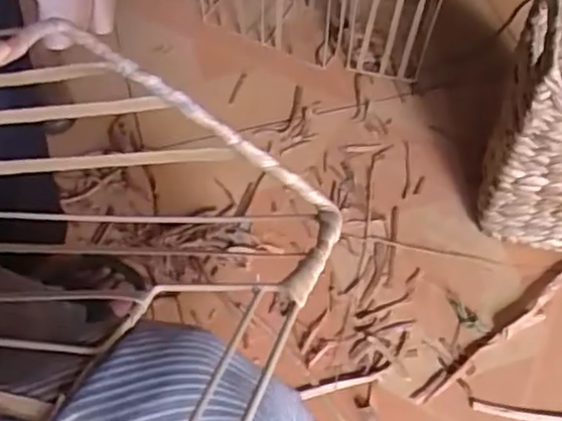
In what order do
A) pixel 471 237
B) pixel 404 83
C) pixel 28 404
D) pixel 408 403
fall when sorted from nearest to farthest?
pixel 28 404 < pixel 408 403 < pixel 471 237 < pixel 404 83

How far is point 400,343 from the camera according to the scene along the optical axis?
0.771 metres

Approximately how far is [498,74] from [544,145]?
0.307 metres

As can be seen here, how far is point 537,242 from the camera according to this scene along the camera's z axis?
815 millimetres

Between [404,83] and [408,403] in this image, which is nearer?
[408,403]

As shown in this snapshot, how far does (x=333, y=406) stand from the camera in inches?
28.82

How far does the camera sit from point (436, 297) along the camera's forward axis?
2.624ft

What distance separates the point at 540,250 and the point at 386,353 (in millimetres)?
238

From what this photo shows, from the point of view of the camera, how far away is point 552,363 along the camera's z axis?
0.757 metres

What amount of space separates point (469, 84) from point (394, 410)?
485 millimetres

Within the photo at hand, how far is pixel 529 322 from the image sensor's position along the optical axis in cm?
77.6

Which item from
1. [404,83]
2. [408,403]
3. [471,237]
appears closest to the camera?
[408,403]

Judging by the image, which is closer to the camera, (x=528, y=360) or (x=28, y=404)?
(x=28, y=404)

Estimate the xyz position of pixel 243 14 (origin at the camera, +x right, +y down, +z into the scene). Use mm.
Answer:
(-62, -323, 1091)

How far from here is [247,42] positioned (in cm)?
99.0

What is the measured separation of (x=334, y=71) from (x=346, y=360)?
42.7cm

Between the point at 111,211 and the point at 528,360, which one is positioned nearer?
the point at 528,360

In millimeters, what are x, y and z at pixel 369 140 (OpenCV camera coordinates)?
(121, -96, 914)

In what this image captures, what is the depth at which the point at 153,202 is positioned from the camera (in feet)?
2.926

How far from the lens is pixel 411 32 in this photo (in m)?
0.899

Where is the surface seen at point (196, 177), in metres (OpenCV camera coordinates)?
(-0.113, -0.045, 0.917)

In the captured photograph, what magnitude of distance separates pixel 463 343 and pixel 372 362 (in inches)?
4.27

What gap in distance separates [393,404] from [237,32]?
57.0cm
